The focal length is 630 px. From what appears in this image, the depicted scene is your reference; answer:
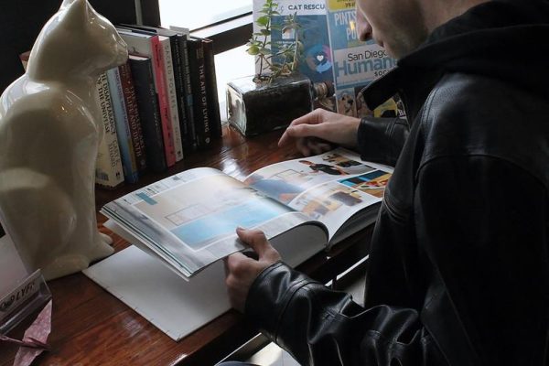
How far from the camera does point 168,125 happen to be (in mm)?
1226

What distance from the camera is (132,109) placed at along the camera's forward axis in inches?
45.9

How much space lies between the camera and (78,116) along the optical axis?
2.80 feet

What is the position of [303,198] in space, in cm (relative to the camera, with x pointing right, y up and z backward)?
(5, -3, -108)

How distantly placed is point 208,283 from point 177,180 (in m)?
0.23

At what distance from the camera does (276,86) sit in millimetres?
1393

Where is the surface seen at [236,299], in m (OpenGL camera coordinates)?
(-0.05, -0.16, -0.86)

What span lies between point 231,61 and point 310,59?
0.43m

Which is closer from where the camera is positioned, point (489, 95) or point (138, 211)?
point (489, 95)

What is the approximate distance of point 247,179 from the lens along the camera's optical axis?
116cm

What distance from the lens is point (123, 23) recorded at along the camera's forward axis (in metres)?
1.36

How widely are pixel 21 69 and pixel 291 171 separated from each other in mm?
549

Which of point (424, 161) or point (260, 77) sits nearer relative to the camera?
point (424, 161)

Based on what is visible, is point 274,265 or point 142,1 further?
point 142,1

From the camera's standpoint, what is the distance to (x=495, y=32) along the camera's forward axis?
26.4 inches

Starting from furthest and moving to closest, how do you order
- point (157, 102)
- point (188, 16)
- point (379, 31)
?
point (188, 16), point (157, 102), point (379, 31)

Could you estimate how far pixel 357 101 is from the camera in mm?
1433

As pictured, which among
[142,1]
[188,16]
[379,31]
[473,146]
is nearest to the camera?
[473,146]

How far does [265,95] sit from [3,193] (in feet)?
2.21

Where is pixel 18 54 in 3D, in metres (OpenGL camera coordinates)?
(-0.48, 0.24, -1.19)

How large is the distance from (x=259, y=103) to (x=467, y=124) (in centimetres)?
76

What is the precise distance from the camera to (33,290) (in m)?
0.85

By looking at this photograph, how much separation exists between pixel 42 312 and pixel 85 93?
30cm
